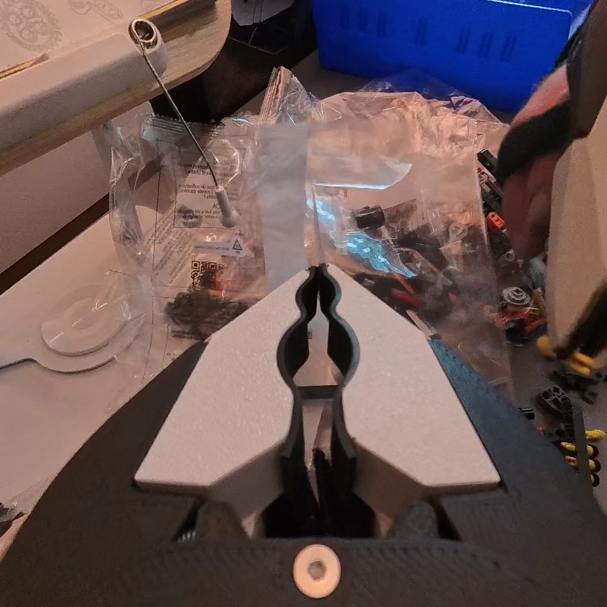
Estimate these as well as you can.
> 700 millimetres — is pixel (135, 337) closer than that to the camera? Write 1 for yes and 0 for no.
1
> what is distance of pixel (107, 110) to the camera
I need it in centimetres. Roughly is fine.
It's roughly 18 centimetres from the lens.
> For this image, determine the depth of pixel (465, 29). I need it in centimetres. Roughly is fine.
38 centimetres.
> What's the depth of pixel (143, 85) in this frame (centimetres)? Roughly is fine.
The depth is 19 centimetres.
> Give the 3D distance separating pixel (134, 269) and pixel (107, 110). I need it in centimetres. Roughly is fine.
Best guess: 14 centimetres.
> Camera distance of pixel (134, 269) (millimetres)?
It's about 299 millimetres away.
